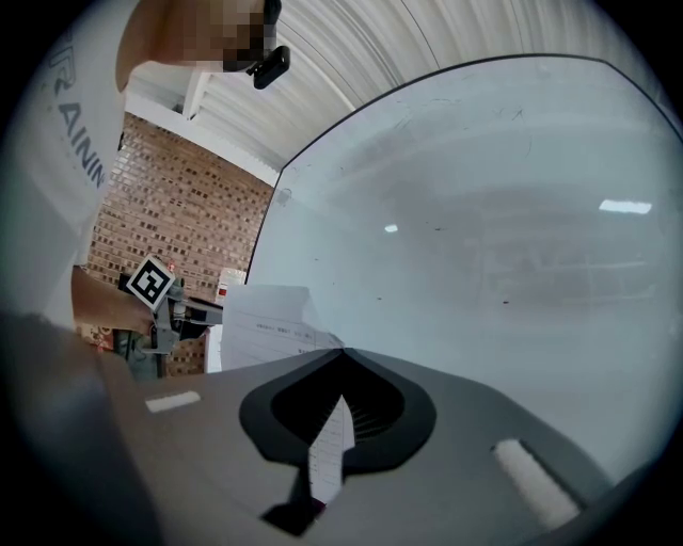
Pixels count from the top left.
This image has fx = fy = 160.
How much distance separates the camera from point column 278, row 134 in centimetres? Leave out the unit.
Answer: 134.9
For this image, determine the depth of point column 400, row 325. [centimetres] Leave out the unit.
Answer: 15.2
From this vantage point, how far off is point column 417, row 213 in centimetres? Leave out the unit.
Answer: 16.6
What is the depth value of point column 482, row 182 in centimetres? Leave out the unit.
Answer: 12.0
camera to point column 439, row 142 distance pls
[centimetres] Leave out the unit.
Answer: 15.9
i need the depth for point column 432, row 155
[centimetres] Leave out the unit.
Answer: 16.3
